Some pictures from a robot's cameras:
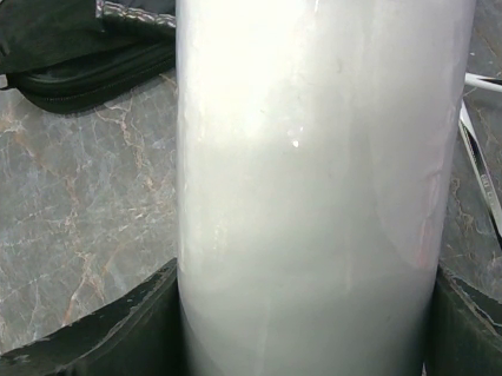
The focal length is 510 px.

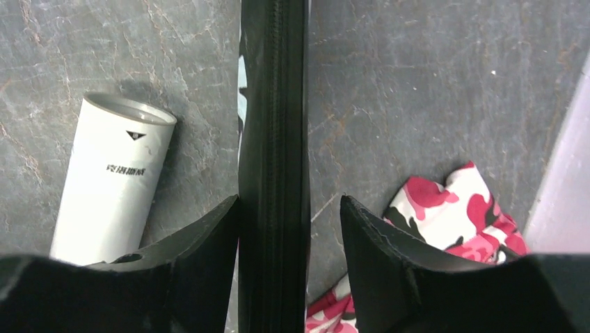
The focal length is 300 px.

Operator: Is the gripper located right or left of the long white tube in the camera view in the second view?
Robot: right
